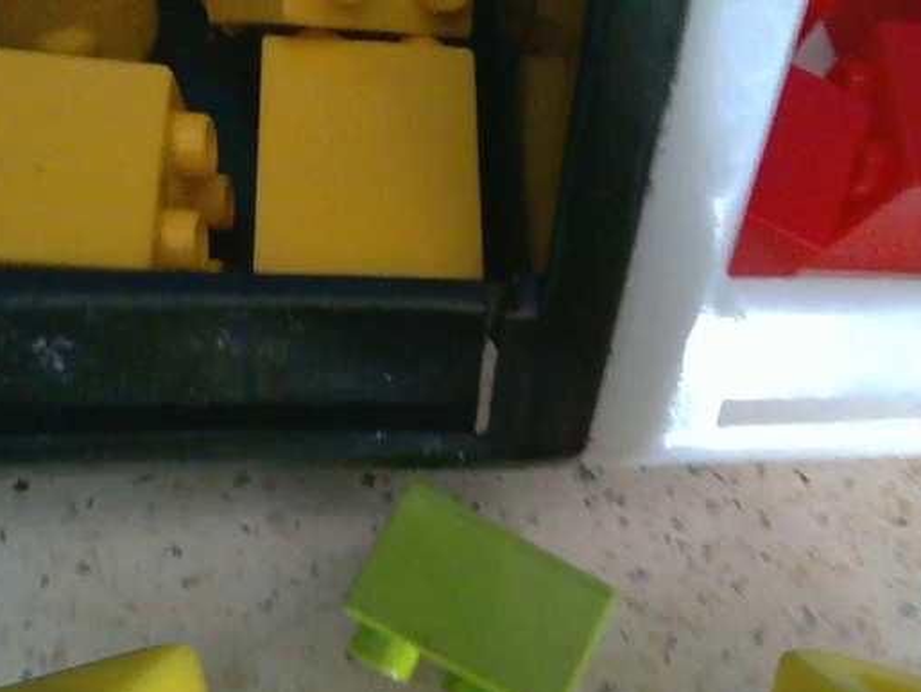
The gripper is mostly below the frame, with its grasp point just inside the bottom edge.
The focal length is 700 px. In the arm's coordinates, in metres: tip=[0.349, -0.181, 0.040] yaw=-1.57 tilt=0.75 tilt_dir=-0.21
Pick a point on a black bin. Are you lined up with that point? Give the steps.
Black bin: at (190, 359)
Going straight down, the gripper lands at: (486, 685)
Error right in the picture ≈ -0.039 m
Error up in the picture ≈ 0.040 m
Picture right, in the arm's axes = (cos(yaw), sin(yaw)) = (cos(-1.57), sin(-1.57)) = (0.001, -1.000)
Picture up, in the arm's axes = (-sin(yaw), cos(yaw)) = (1.000, 0.001)
Move = error right × picture right + error up × picture up = -0.039 × (0.001, -1.000) + 0.040 × (1.000, 0.001) = (0.040, 0.039) m
Goal = tip + move = (0.349, -0.181) + (0.040, 0.039) = (0.389, -0.142) m
Length of the move = √(0.040² + 0.039²) = 0.056 m
Lined up (within 0.02 m)? 0.056 ≥ 0.02, so no
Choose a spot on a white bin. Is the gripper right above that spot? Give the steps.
White bin: at (835, 386)
Going straight down, the gripper lands at: (486, 685)
Error right in the picture ≈ 0.047 m
Error up in the picture ≈ 0.040 m
Picture right, in the arm's axes = (cos(yaw), sin(yaw)) = (cos(-1.57), sin(-1.57)) = (0.001, -1.000)
Picture up, in the arm's axes = (-sin(yaw), cos(yaw)) = (1.000, 0.001)
Move = error right × picture right + error up × picture up = 0.047 × (0.001, -1.000) + 0.040 × (1.000, 0.001) = (0.040, -0.047) m
Goal = tip + move = (0.349, -0.181) + (0.040, -0.047) = (0.389, -0.228) m
Length of the move = √(0.040² + (-0.047)²) = 0.062 m
Lined up (within 0.02 m)? 0.062 ≥ 0.02, so no
